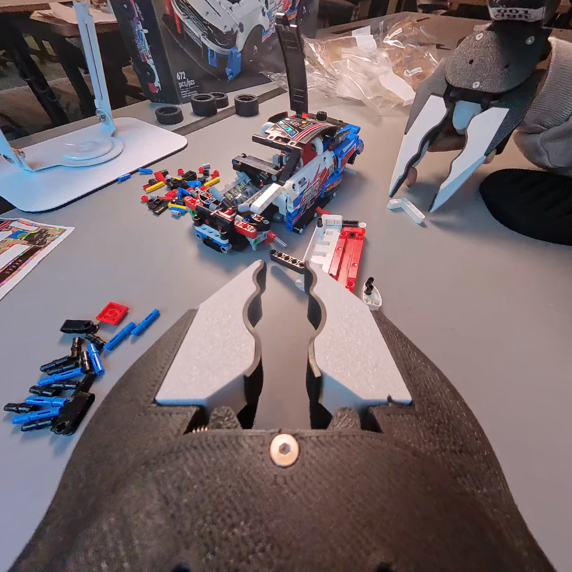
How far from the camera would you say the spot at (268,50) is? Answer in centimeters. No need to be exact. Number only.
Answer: 51
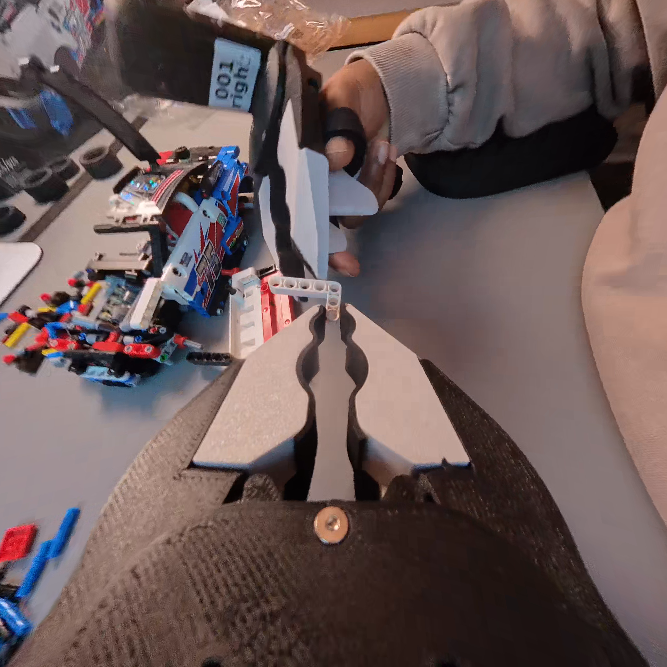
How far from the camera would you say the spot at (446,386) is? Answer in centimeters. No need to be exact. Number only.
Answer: 9
